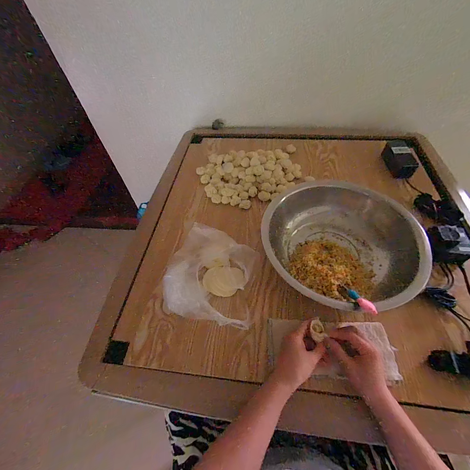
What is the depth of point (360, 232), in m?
0.483
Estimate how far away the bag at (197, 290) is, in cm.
51.0
